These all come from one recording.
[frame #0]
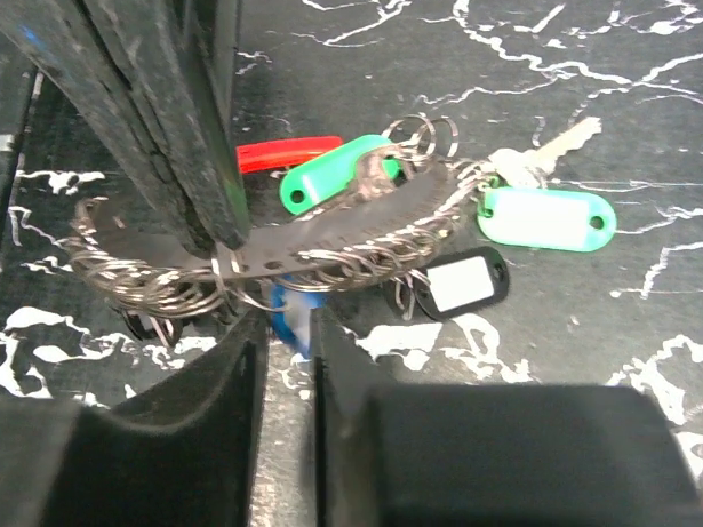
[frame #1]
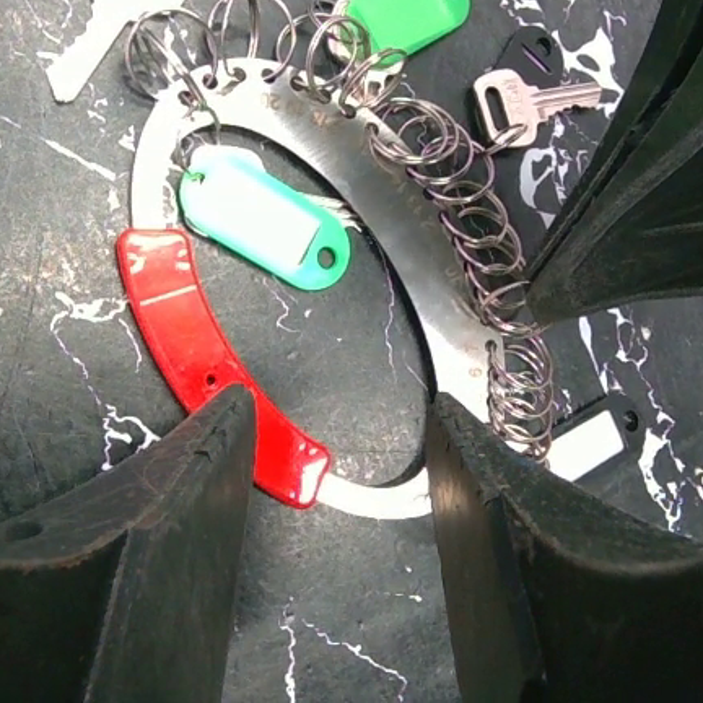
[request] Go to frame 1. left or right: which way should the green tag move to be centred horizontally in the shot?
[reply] right
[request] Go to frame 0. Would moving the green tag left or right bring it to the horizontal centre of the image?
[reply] left
